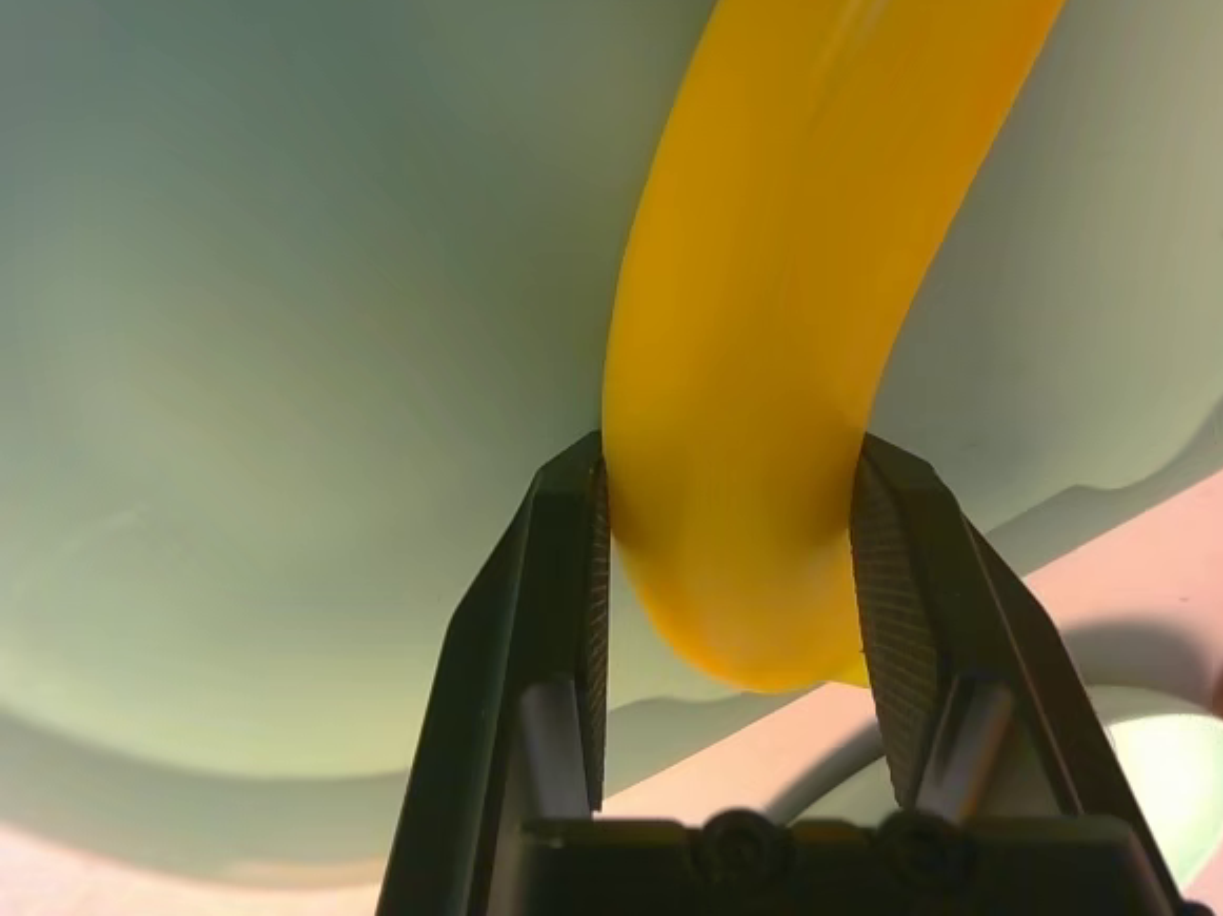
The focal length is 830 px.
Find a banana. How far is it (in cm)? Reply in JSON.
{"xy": [872, 41], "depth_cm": 9.2}
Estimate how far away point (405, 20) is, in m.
0.092
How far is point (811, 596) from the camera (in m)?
0.128
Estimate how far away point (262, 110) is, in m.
0.093
